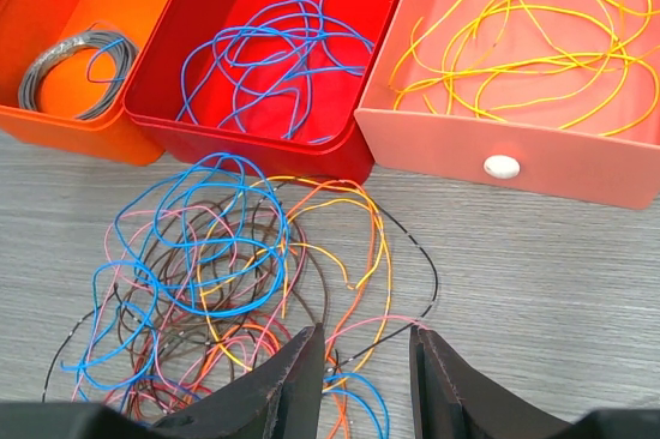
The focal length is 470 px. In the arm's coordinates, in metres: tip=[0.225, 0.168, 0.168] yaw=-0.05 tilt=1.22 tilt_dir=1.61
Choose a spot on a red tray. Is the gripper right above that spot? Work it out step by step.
Red tray: at (189, 25)
Where the gripper would land: (434, 395)
Gap right in the image ≈ -0.183 m
Gap up in the image ≈ 0.295 m
Image right, in the arm's axes = (cos(yaw), sin(yaw)) = (cos(-0.05), sin(-0.05)) = (0.999, -0.050)
Image up, in the arm's axes = (-sin(yaw), cos(yaw)) = (0.050, 0.999)
Move = gap right * image right + gap up * image up = -0.183 * (0.999, -0.050) + 0.295 * (0.050, 0.999) = (-0.168, 0.304) m
New position = tip + move = (0.225, 0.168) + (-0.168, 0.304) = (0.057, 0.472) m
Distance to move = sqrt((-0.168)^2 + 0.304^2) = 0.347 m
Lined up (within 0.02 m)? 0.347 >= 0.02, so no
